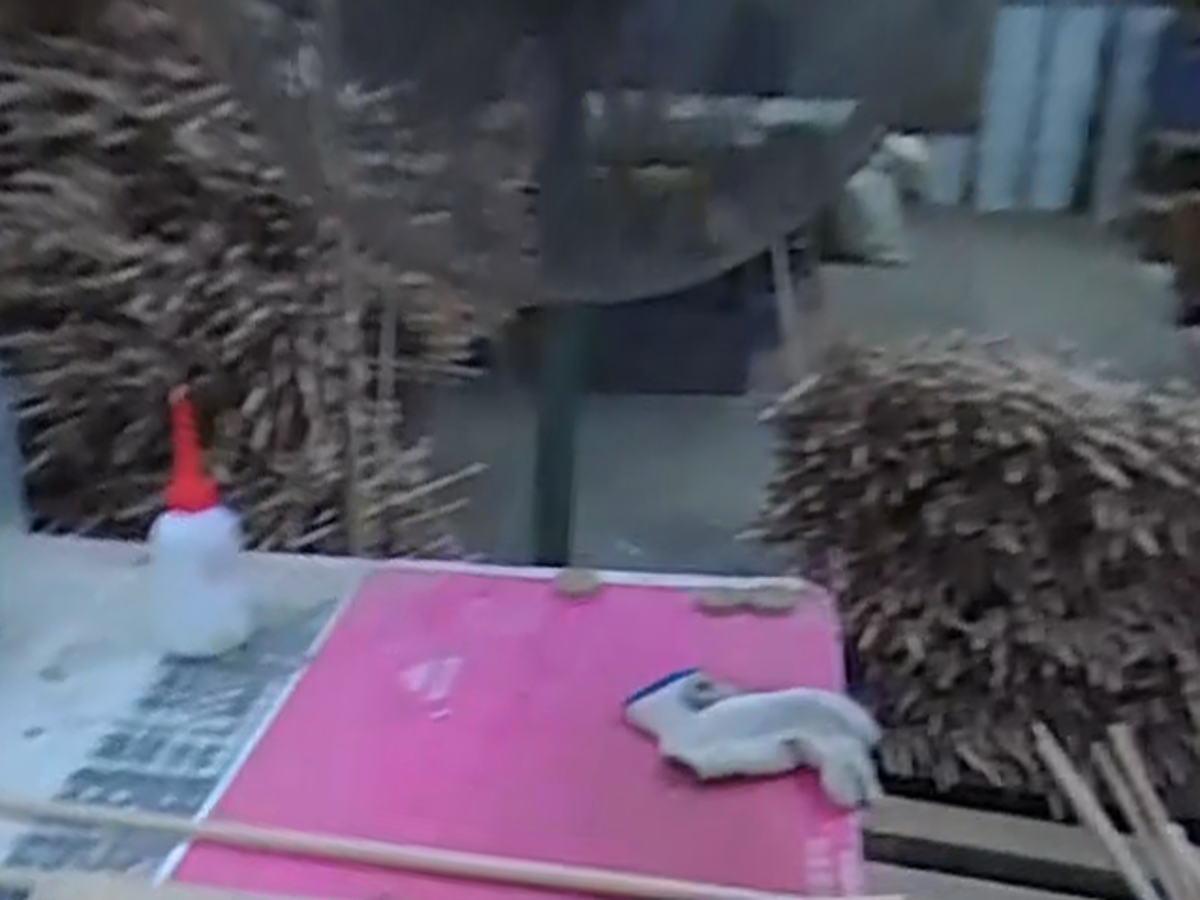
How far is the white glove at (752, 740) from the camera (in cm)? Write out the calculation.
Edges: (623, 707), (873, 756)
Real size ≈ 15.1 cm
Apparent size = √((873 - 623)² + (756 - 707)²) = 255 px
Focal length ≈ 1340 px
Distance = focal length × real size / apparent size = 1340 × 15.1 / 255 = 79.3 cm
